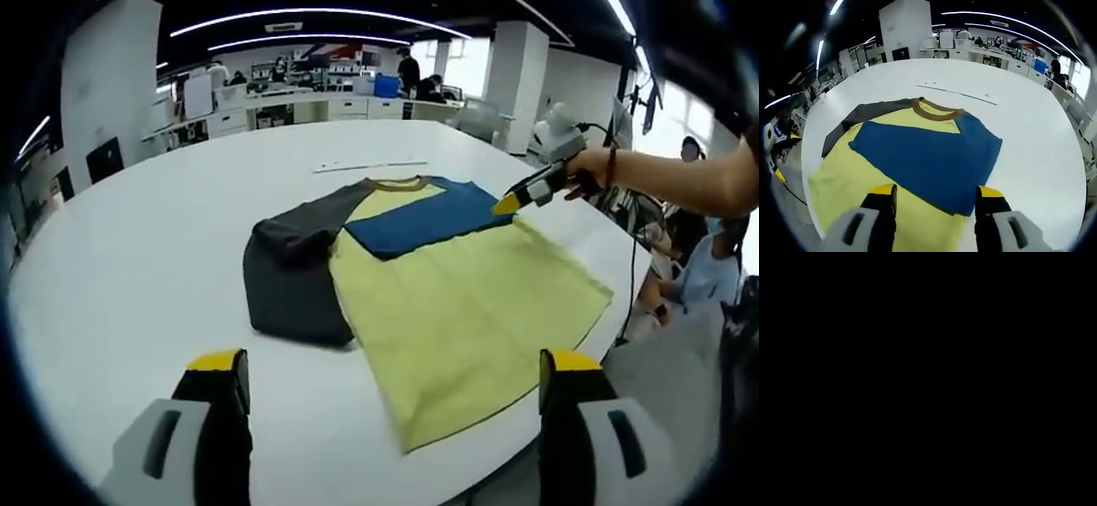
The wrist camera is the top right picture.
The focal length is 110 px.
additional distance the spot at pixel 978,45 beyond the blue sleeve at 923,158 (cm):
329.3
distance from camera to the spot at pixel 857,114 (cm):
28.6
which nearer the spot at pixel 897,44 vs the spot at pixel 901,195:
spot at pixel 901,195
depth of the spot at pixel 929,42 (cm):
180.3
